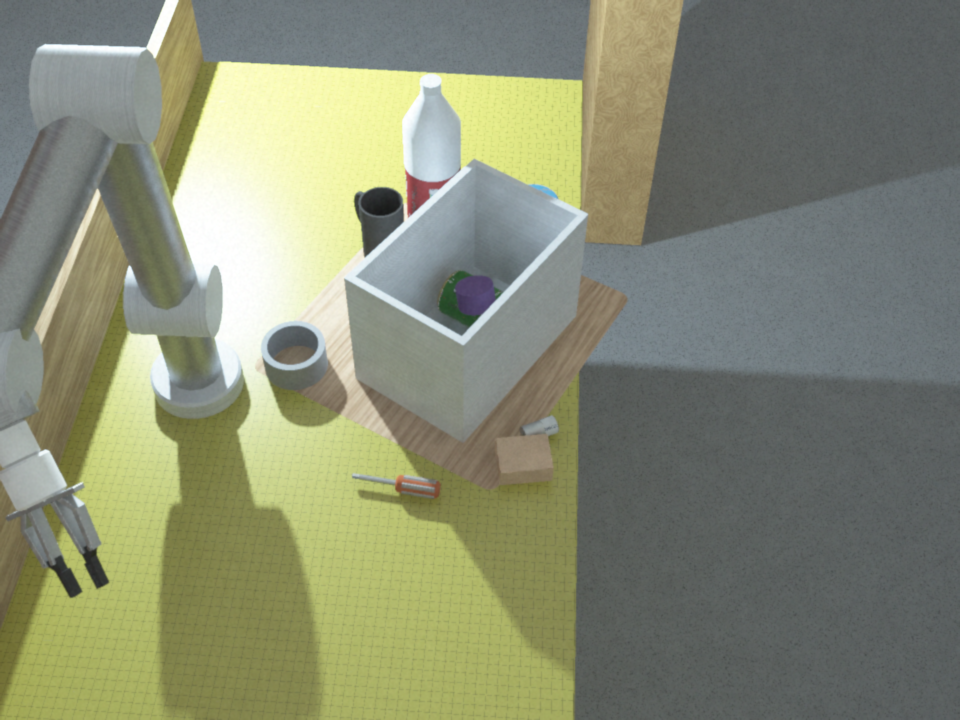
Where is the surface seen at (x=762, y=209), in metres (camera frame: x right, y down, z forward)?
(0.793, -0.422, 3.219)

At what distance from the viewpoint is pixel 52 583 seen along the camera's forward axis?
149.7 cm

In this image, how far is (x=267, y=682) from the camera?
1417 millimetres

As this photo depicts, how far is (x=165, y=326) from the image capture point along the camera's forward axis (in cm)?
152.6

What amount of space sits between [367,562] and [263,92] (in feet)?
3.333

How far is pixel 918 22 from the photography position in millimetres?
3789

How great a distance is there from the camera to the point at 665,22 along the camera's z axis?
257.1cm

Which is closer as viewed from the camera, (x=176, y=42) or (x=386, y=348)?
(x=386, y=348)

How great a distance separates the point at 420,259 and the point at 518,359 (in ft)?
0.676

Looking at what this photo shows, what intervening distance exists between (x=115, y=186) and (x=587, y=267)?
1901mm

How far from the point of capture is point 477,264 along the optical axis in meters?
1.851

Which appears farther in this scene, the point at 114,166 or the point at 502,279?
the point at 502,279

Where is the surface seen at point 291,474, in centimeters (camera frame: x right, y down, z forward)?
(-26.4, 16.1, 160.8)

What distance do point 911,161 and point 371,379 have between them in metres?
2.274

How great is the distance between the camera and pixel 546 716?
1394 mm

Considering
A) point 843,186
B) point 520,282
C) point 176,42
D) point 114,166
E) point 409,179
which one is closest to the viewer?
point 114,166

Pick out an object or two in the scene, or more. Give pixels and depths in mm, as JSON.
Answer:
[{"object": "battery", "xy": [540, 427], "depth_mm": 1634}]

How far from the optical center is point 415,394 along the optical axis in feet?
5.372
